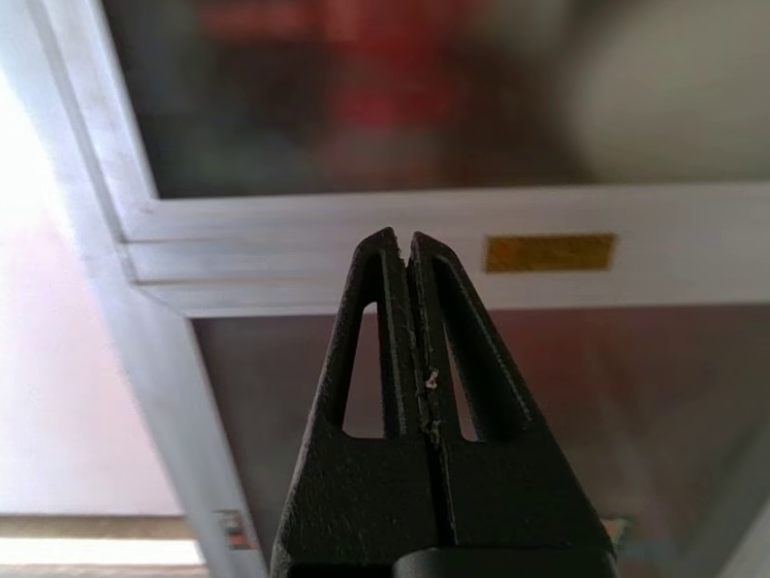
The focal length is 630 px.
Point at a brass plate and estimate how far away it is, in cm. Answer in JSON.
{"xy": [551, 252], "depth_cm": 45.5}
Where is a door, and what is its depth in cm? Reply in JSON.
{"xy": [406, 63], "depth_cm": 37.2}
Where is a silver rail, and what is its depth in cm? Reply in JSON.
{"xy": [746, 247], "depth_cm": 44.6}
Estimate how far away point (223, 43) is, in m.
0.367
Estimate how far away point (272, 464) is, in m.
0.643
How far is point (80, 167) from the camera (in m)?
0.426
